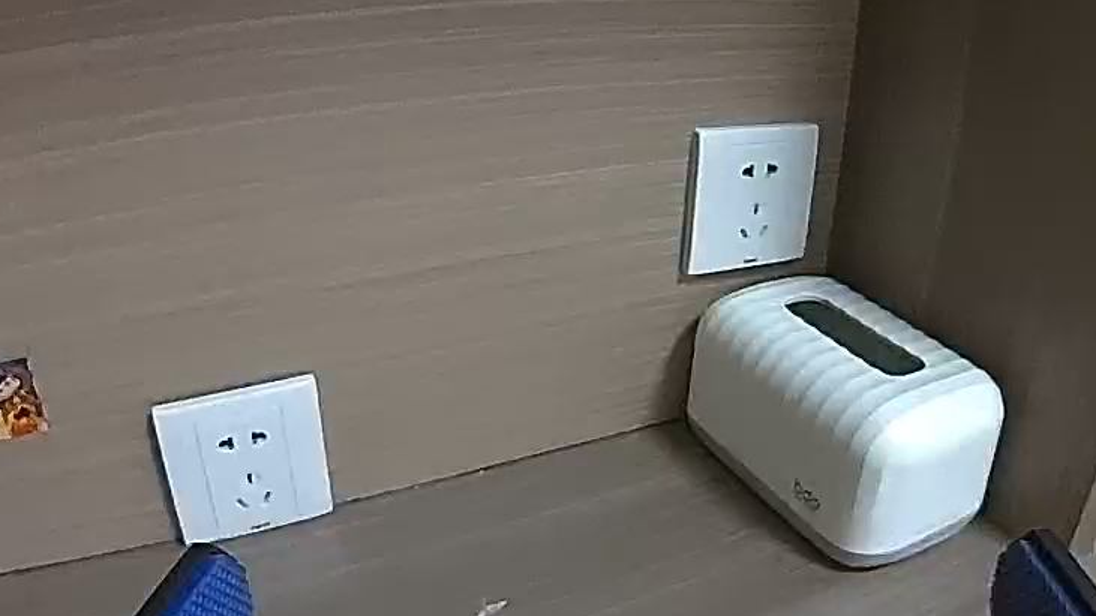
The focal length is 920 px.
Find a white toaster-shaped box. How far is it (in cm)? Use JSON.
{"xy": [828, 400], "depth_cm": 44.6}
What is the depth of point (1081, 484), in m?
0.430
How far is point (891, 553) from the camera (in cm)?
44.9
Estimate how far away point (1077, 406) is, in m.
0.427
